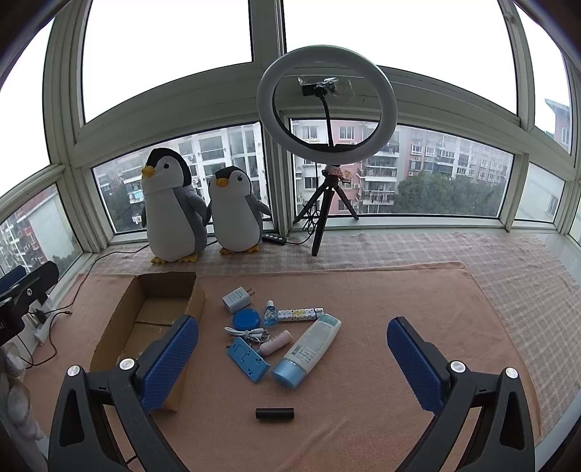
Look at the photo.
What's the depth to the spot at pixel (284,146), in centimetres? 42.4 centimetres
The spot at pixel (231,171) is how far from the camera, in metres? 0.474 metres
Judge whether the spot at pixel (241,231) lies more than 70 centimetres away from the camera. no
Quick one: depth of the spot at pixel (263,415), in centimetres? 23.7 centimetres
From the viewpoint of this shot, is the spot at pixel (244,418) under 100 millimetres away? no
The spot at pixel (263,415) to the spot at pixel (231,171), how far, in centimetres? 47.3 centimetres
